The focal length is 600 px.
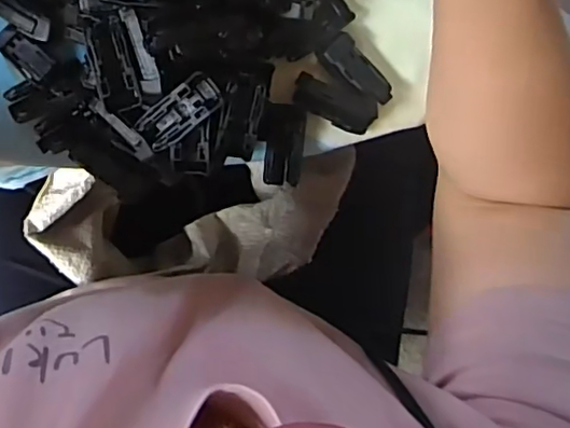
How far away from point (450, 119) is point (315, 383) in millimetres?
157

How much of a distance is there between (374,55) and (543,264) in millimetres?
140

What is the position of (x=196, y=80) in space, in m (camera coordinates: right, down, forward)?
(-0.044, -0.066, 0.286)

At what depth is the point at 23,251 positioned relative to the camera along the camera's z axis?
21.35 inches

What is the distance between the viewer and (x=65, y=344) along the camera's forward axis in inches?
11.26

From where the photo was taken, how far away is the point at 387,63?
0.359m

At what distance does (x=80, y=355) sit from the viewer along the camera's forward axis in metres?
0.280

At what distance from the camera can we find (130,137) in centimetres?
30.2

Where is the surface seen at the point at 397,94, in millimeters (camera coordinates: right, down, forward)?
(63, -72, 364)

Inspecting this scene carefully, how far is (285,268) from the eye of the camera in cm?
62.0

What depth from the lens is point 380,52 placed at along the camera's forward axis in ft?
1.181

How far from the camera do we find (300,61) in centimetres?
34.6

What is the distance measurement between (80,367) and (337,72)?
206 mm

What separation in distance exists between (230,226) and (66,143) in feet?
1.174

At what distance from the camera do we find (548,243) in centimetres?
35.2

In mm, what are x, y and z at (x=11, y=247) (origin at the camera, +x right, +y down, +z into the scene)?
(-255, 31, 537)
